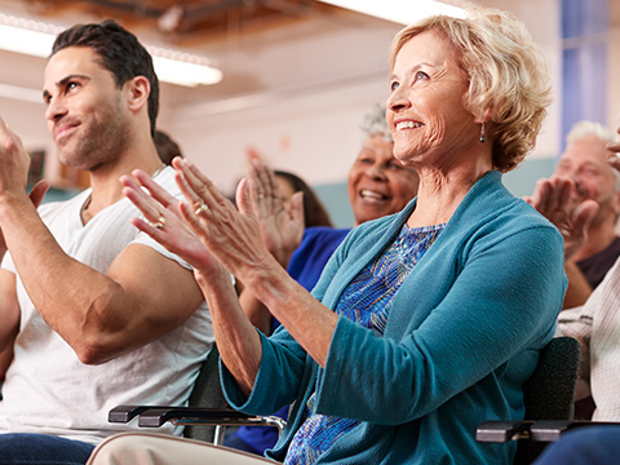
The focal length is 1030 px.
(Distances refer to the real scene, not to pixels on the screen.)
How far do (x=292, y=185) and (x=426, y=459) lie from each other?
2.00m

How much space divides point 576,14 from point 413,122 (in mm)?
5967

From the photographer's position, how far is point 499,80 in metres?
1.77

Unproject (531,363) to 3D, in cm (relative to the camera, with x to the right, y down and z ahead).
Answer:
(36, 21, 169)

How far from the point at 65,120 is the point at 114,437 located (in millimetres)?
1023

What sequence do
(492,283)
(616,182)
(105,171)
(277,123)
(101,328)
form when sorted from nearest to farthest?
(492,283)
(101,328)
(105,171)
(616,182)
(277,123)

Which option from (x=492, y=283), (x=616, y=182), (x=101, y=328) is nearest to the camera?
(x=492, y=283)

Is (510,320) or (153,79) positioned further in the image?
(153,79)

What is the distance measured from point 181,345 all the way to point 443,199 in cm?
62

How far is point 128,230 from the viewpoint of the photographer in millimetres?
2126

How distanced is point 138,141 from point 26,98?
26.4 ft

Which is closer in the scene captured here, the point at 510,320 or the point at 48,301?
the point at 510,320

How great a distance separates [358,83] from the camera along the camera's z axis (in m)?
8.98

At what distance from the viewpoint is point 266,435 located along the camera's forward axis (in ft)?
8.54

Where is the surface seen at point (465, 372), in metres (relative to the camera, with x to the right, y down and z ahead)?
(0.22, 0.20, 1.50)

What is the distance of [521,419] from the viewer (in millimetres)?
1705

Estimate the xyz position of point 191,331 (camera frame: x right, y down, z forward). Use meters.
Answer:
(-0.24, 0.20, 2.08)

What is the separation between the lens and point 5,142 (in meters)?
1.96

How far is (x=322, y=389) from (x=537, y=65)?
78 cm

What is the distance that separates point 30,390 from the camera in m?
2.05

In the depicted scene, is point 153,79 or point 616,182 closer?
point 153,79

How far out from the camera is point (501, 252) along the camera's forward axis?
5.19 feet

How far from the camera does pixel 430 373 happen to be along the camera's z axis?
1463 millimetres
